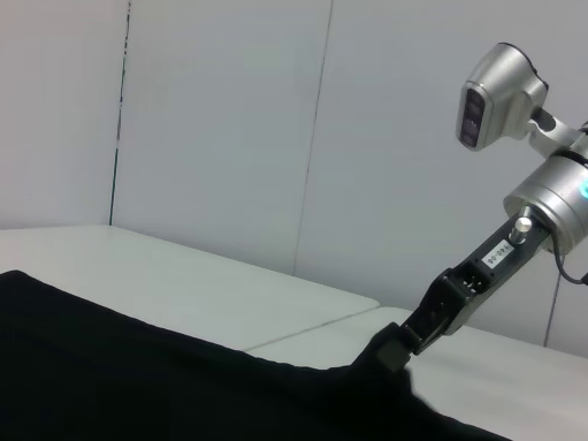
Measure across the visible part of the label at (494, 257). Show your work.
True size ≈ 2.4 cm
Edges: (486, 265), (509, 243)
Apparent size = √((509 - 486)² + (265 - 243)²) = 32 px
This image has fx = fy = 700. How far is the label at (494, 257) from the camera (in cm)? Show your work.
Distance = focal length · true size / apparent size = 700 · 2.4 / 32 = 52.5 cm
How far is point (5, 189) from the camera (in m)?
1.102
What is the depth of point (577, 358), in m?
0.832
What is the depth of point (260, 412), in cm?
55.3
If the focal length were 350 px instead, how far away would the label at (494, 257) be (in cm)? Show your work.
Distance = focal length · true size / apparent size = 350 · 2.4 / 32 = 26.2 cm
